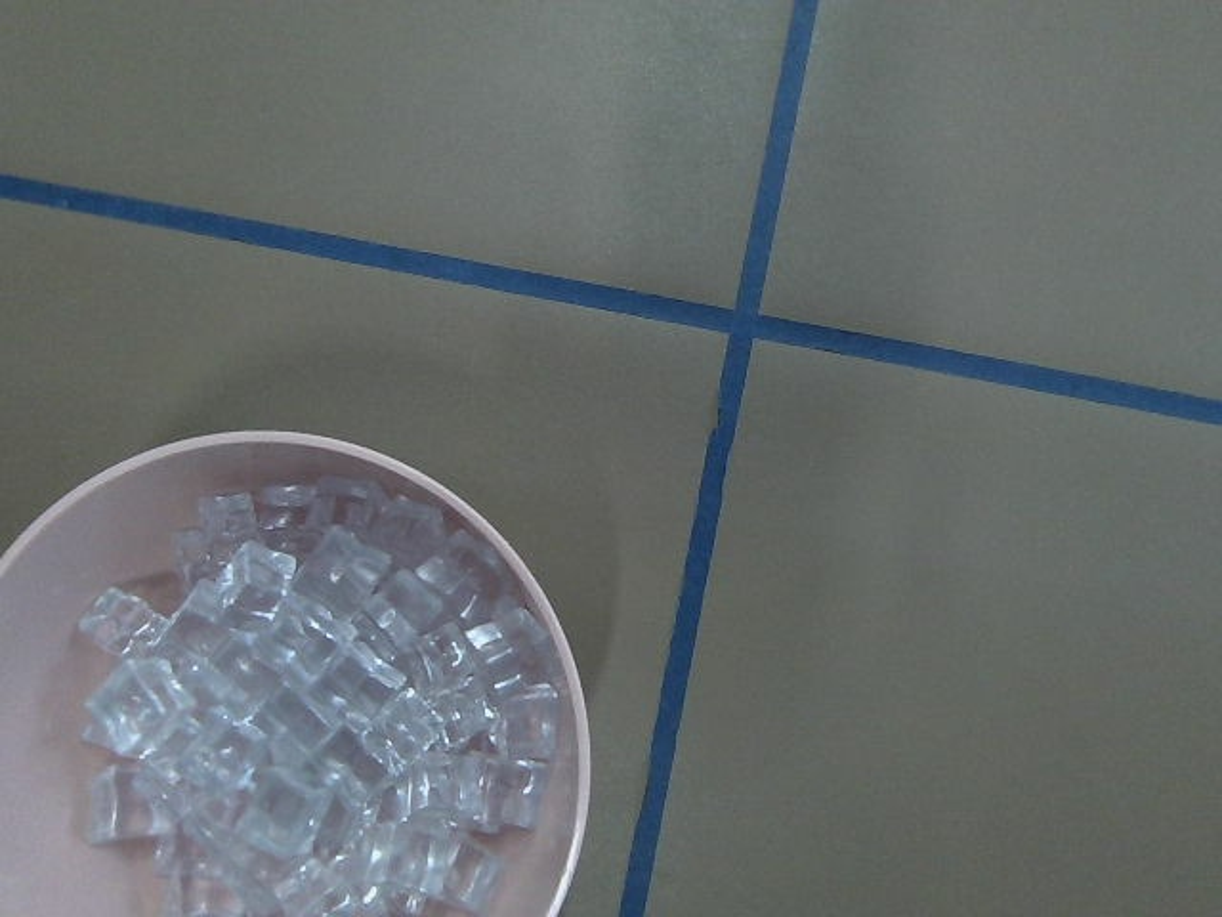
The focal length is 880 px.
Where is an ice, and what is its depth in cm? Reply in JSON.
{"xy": [121, 812], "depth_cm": 30.9}
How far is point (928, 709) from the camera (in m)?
0.357
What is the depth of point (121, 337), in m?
0.368
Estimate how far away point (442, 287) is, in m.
0.366
